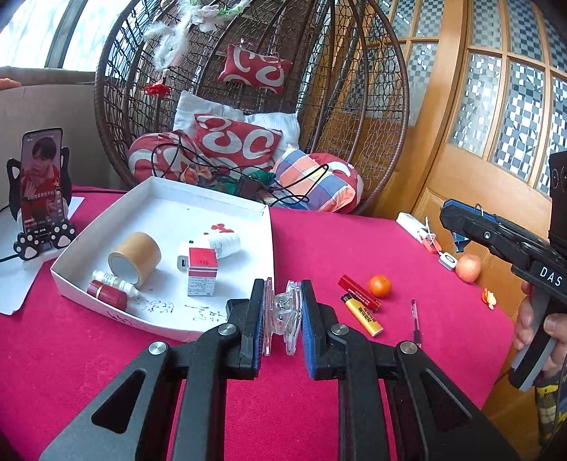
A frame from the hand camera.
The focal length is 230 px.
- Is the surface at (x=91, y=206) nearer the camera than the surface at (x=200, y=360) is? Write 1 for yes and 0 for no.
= 0
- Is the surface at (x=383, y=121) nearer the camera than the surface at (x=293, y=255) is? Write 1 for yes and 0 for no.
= 0
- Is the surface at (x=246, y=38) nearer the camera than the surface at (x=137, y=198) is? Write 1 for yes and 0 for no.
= 0
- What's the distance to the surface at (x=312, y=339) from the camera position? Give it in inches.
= 3.0
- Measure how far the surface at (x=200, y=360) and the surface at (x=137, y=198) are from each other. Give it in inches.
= 15.1
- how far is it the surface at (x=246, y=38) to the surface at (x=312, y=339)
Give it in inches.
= 44.8
